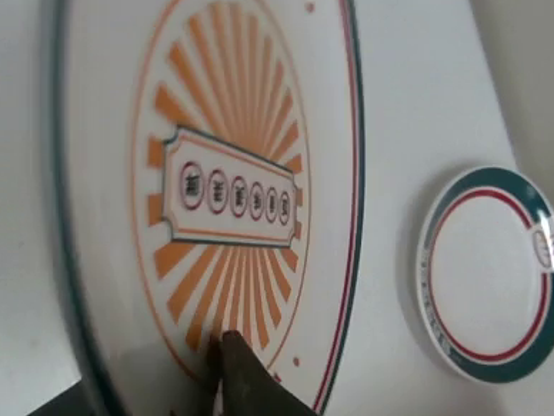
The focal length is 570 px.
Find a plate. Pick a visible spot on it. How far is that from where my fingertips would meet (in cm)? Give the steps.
Where the fingertips would meet: at (184, 344), depth ≈ 14.9 cm
Plate: at (491, 252), depth ≈ 46.9 cm
Forward = object depth - fingertip depth = 46.9 - 14.9 = 32.0 cm
Right of the fingertips ≈ 24.6 cm
Down from the fingertips ≈ -3.5 cm
Distance = √(forward² + right² + down²) = √(32.0² + 24.6² + (-3.5)²) = 40.5 cm
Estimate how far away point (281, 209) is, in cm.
16.4
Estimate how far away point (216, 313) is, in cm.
13.3
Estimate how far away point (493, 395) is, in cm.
47.0
